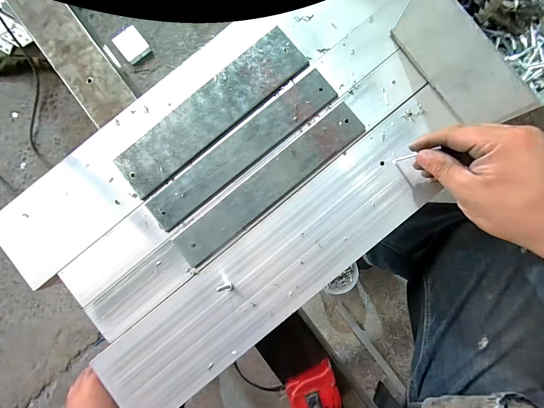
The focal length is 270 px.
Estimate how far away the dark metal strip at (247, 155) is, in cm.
30.9
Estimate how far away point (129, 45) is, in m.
0.86
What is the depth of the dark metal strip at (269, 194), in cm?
30.6
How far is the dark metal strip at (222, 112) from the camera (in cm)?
31.4
